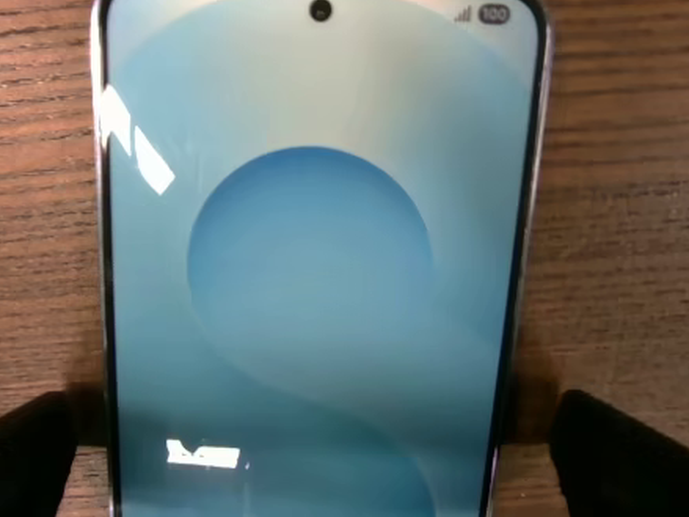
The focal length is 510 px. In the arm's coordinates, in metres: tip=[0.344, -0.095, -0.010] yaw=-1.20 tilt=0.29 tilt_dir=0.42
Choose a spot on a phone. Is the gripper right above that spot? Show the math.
Phone: pixel (319, 101)
Where the gripper would land: (312, 418)
Offset right in the image ~ 0.001 m
Offset up in the image ~ 0.057 m
Image right, in the arm's axes = (cos(yaw), sin(yaw)) = (cos(-1.20), sin(-1.20)) = (0.362, -0.932)
Image up, in the arm's axes = (-sin(yaw), cos(yaw)) = (0.932, 0.362)
Move = offset right * image right + offset up * image up = 0.001 * (0.362, -0.932) + 0.057 * (0.932, 0.362) = (0.053, 0.020) m
Goal = tip + move = (0.344, -0.095) + (0.053, 0.020) = (0.397, -0.075) m
Length of the move = sqrt(0.053**2 + 0.020**2) = 0.057 m
Lined up (within 0.02 m)? 0.057 >= 0.02, so no
